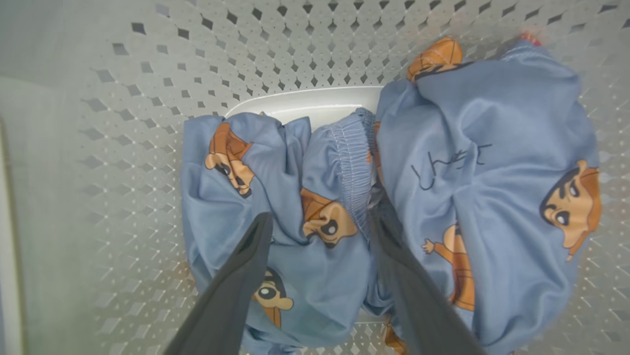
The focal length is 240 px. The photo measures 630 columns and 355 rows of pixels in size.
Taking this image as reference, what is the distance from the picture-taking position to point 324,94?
0.164 metres

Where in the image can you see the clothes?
(492,148)

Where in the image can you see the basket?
(246, 59)

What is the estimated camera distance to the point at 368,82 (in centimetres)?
16.3

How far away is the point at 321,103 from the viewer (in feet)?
0.537

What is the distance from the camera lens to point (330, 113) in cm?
16.4

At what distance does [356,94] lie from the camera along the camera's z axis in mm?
165
